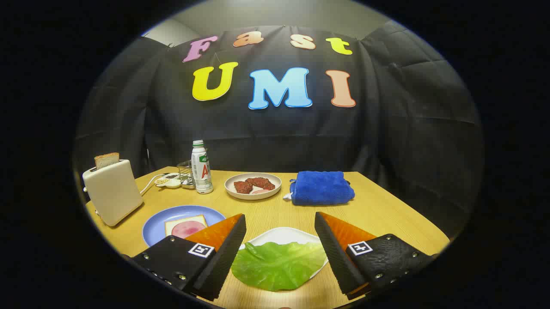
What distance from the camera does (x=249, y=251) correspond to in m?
0.177

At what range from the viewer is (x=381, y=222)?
0.247 metres

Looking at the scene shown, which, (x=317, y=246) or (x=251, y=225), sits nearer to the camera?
(x=317, y=246)

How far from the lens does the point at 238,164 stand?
2.609ft

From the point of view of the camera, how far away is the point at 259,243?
0.710 feet

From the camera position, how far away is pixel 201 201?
1.246ft

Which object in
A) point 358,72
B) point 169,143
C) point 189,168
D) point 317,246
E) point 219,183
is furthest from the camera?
point 169,143

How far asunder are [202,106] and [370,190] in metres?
1.008

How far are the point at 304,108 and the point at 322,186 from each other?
552 mm

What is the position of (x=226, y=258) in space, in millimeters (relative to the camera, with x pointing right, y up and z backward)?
(-37, -79, -70)

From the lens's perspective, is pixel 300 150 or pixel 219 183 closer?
pixel 219 183

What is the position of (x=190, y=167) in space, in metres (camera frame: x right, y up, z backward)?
(-0.340, -0.033, -0.461)

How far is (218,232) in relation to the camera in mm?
96

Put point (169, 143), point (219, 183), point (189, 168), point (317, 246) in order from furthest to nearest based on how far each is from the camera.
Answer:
point (169, 143), point (219, 183), point (189, 168), point (317, 246)

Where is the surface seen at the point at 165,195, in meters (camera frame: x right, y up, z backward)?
(-0.417, -0.147, -0.373)

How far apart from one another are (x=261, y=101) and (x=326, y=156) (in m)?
0.516

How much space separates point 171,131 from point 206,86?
1.397ft

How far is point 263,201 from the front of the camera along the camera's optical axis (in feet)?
1.317

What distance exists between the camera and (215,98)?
0.726 meters

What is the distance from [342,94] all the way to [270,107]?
44.0 centimetres

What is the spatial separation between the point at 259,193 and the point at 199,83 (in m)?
0.910

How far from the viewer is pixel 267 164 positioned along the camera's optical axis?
79.6cm

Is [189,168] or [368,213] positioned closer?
[368,213]
